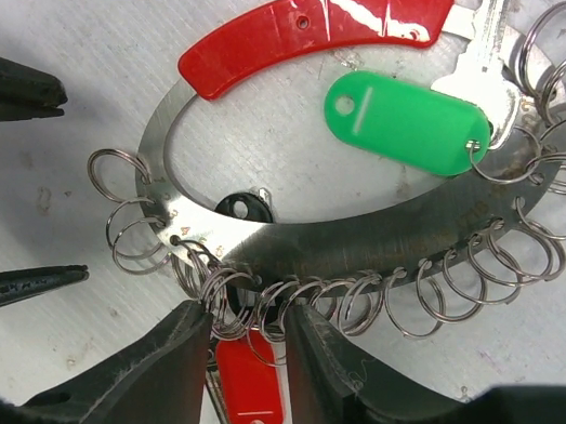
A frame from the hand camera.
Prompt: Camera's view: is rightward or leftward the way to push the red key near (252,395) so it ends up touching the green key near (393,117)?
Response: rightward

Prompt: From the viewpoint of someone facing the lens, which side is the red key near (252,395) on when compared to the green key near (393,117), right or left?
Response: right

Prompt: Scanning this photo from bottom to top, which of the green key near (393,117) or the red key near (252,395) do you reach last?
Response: the green key

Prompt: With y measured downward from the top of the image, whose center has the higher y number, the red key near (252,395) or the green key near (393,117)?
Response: the red key

